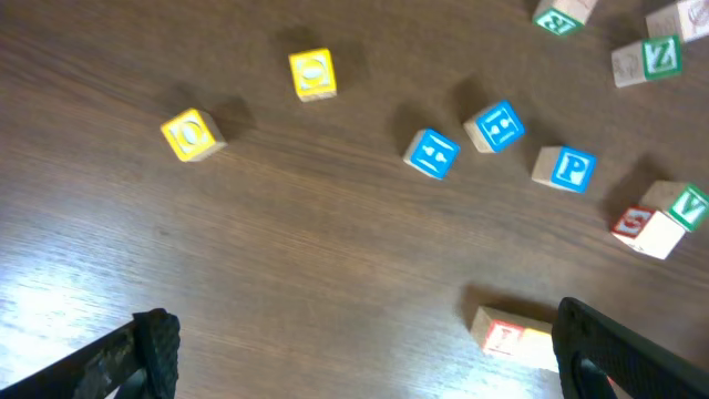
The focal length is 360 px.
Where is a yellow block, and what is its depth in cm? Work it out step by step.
Location: (311, 62)
Edge pixels: (308, 51), (318, 98)
Apparent size = sqrt((318 - 308)**2 + (98 - 51)**2) = 48 px
Actual size ~ 3.5 cm
Depth = focal length * actual size / apparent size = 360 * 3.5 / 48 = 26.2 cm
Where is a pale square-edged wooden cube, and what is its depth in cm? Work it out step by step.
Location: (646, 228)
Edge pixels: (635, 249), (661, 212)
Apparent size = sqrt((661 - 635)**2 + (249 - 212)**2) = 45 px
Actual size ~ 3.6 cm
Depth = focal length * actual size / apparent size = 360 * 3.6 / 45 = 28.8 cm
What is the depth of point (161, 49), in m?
0.293
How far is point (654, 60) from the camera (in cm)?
28.0
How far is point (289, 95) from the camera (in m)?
0.301
